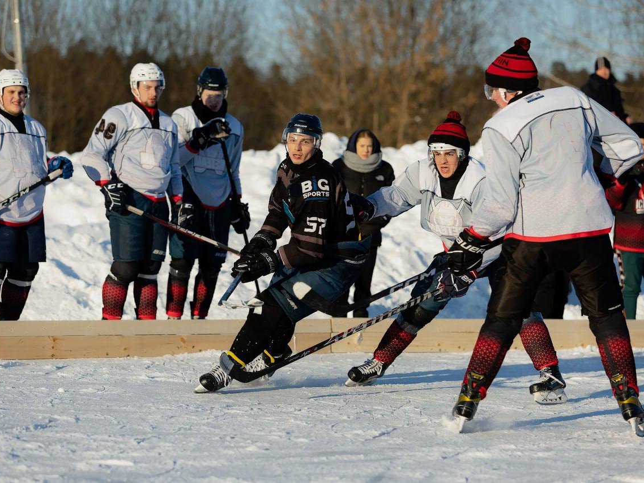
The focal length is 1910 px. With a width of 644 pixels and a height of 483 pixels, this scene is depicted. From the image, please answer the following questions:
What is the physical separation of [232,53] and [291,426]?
38.5 m

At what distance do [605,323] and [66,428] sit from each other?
202cm

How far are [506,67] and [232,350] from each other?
2018mm

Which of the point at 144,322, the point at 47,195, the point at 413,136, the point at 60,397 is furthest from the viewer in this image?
the point at 413,136

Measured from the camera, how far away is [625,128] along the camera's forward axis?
7.24 metres

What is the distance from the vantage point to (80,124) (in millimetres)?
37750

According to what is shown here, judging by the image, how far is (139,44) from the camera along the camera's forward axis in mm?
42942

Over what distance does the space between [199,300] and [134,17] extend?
30982 mm

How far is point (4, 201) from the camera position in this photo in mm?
10965

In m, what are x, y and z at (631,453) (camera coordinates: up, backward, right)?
(-0.72, -6.48, 1.05)

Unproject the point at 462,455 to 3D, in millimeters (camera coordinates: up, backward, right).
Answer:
(-701, -6265, 460)

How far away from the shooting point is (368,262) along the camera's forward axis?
565 inches

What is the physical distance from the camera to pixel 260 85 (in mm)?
47428

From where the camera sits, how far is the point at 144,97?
463 inches

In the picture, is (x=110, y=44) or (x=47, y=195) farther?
(x=110, y=44)

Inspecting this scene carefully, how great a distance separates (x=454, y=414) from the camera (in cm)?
702

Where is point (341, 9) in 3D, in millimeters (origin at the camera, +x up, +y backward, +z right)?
(4654, -38410, 387)

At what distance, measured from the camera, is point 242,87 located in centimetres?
4680

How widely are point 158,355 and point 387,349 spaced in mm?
1948

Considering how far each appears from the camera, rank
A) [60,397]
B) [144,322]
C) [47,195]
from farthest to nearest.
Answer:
[47,195] > [144,322] > [60,397]

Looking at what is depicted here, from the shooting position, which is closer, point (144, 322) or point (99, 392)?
point (99, 392)

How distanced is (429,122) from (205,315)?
951 inches

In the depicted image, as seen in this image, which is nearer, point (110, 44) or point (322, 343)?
point (322, 343)
